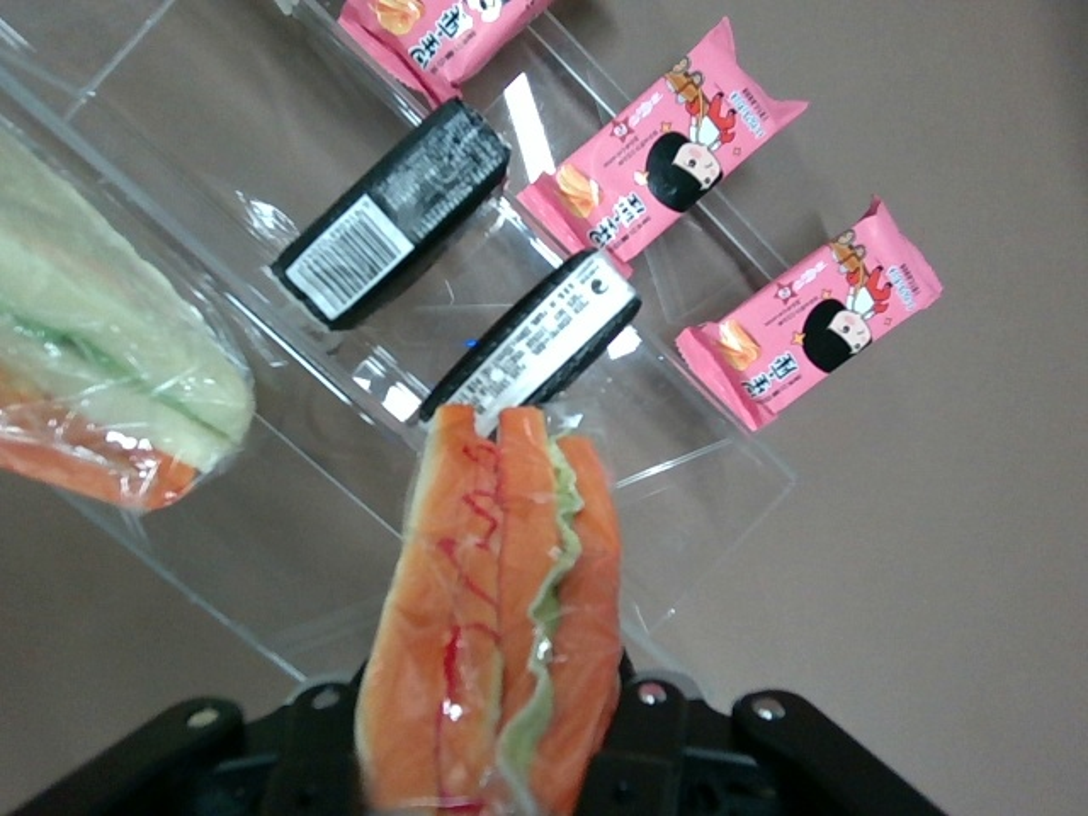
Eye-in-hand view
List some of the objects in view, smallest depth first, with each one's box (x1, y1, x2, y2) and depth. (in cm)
1. green wrapped sandwich: [0, 129, 253, 510], 14.5 cm
2. pink snack packet: [338, 0, 552, 105], 25.5 cm
3. pink snack packet: [518, 19, 808, 269], 26.8 cm
4. pink snack packet: [677, 199, 942, 430], 28.3 cm
5. clear plastic tray: [0, 0, 792, 677], 30.8 cm

